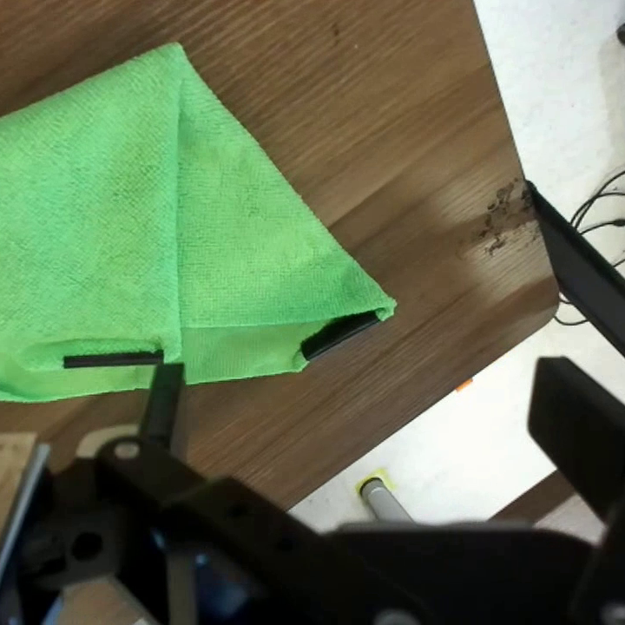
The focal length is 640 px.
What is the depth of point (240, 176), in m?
0.303
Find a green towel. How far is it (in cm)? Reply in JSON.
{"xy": [98, 228], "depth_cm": 28.3}
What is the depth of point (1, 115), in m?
0.264
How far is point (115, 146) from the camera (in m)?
0.272
